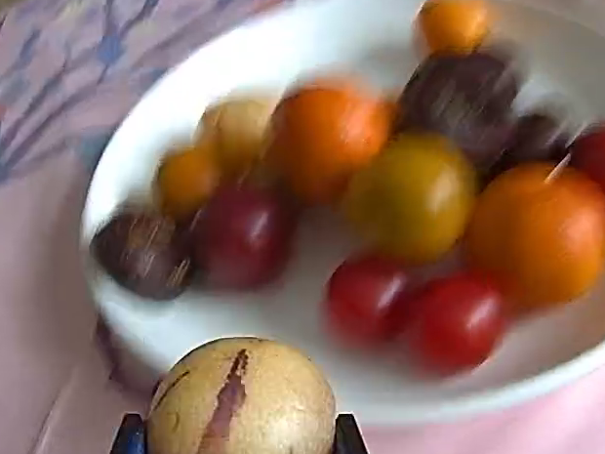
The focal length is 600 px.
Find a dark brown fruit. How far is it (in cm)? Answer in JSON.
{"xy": [137, 246], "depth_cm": 21.0}
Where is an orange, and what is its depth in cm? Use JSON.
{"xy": [543, 228], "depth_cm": 15.6}
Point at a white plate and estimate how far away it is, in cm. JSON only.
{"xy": [581, 61], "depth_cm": 23.4}
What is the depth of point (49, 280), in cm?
28.0
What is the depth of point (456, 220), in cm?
16.6
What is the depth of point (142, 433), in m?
0.111
